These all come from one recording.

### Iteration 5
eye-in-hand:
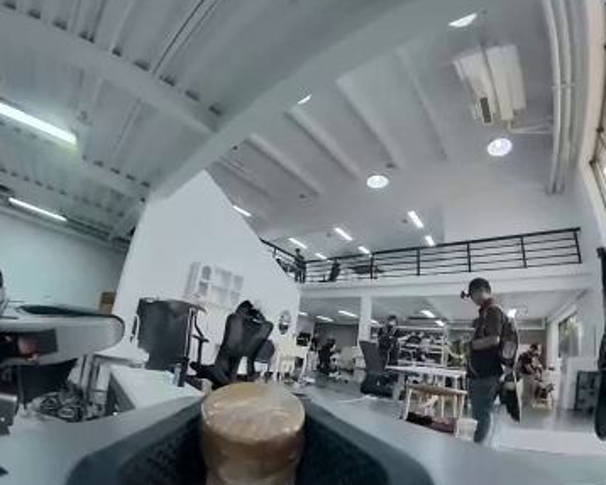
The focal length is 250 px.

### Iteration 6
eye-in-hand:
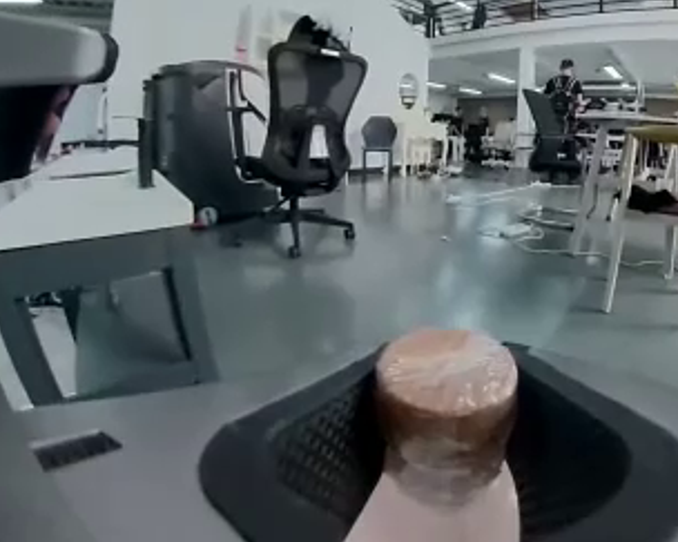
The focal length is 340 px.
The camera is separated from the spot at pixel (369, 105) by 3.97 m.
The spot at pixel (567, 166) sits 1.76 m from the camera.
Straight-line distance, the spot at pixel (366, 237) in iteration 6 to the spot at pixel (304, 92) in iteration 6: 0.94 m.
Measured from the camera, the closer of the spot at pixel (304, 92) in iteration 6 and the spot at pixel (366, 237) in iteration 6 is the spot at pixel (304, 92) in iteration 6.
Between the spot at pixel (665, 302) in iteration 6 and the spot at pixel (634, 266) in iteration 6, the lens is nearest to the spot at pixel (665, 302) in iteration 6.
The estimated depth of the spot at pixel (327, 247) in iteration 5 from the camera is 10.16 m.
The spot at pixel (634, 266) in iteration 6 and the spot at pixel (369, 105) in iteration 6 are 3.62 m apart.
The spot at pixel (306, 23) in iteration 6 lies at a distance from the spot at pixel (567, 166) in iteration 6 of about 1.81 m.
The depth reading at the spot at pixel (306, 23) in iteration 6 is 1.30 m.
